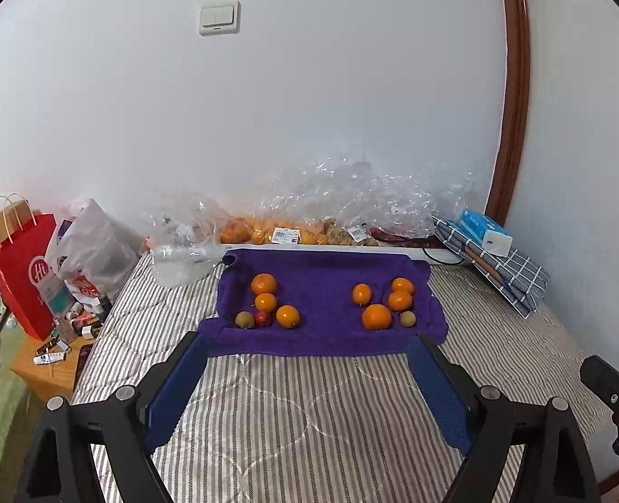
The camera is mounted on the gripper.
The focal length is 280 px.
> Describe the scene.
A bed with a striped cover stands against a pale wall, with two clusters of fruit on a purple cloth. Clear plastic bags, some holding more fruit, lie along the back, and shopping bags sit to the left. Two dark grippers with blue pads reach in from the bottom.
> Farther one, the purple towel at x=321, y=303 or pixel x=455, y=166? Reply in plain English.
Probably pixel x=455, y=166.
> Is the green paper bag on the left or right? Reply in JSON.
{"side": "left", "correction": "The paper bag is red, not green."}
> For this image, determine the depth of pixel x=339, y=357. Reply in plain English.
Depth: 36.1 centimetres.
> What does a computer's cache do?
Stores frequently used data for faster access.
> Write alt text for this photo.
Two robot grippers face two groups of round fruit on a purple cloth laid over a striped bed.
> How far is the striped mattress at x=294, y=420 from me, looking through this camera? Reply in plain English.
It's about 27.3 centimetres away.
